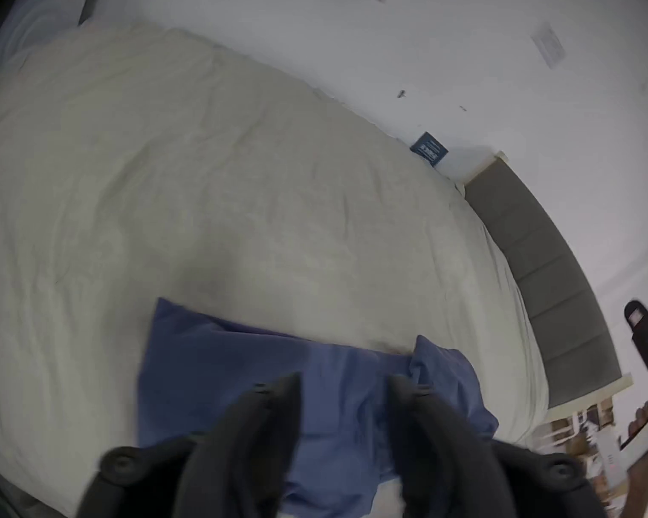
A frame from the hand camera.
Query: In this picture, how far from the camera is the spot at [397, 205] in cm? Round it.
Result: Its depth is about 52 cm.
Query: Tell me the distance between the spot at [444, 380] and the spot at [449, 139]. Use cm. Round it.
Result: About 117 cm apart.
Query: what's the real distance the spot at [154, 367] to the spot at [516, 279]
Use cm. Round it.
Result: Approximately 103 cm.
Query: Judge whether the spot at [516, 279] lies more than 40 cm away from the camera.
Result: yes
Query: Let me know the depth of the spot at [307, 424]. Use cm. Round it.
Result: I'd estimate 19 cm.
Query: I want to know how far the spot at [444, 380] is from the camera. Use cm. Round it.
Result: Somewhere near 25 cm.
